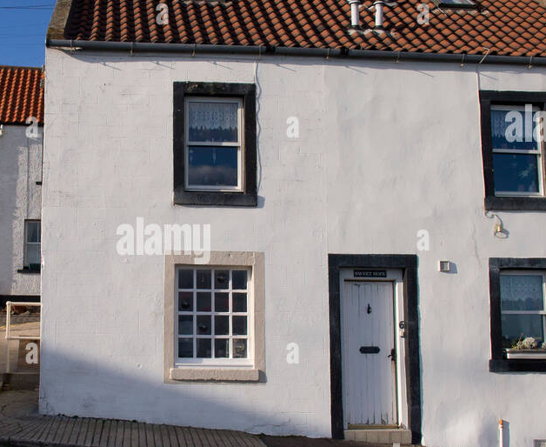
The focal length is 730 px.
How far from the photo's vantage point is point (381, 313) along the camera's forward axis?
1212cm

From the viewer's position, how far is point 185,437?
10.2m

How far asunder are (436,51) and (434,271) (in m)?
3.73

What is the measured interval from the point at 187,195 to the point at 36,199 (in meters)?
13.2

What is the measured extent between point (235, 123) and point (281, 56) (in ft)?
4.41

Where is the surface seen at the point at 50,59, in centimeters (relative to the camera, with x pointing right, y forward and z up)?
(-361, 1175, 267)

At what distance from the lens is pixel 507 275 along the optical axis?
1273cm

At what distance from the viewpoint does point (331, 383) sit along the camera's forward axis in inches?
455

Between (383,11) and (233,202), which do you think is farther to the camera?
(383,11)

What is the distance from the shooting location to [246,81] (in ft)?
40.4

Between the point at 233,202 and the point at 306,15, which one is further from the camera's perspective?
the point at 306,15

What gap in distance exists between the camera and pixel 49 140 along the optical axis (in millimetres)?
11398

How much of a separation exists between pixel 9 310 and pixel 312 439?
659cm

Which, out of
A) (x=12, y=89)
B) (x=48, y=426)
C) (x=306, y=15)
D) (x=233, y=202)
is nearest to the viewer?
(x=48, y=426)

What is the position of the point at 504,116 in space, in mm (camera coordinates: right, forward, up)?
(3864, 13351, 1787)

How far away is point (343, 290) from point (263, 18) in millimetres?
5278

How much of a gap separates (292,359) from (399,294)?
6.86 feet

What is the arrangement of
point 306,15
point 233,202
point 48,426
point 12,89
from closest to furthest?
point 48,426 → point 233,202 → point 306,15 → point 12,89

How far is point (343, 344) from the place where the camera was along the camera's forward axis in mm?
11862

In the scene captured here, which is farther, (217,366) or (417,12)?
(417,12)

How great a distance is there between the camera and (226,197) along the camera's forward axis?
1179 centimetres

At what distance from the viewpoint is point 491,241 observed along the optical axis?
41.5ft

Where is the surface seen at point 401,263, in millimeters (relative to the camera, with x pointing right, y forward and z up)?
(2015, 12143, -653)
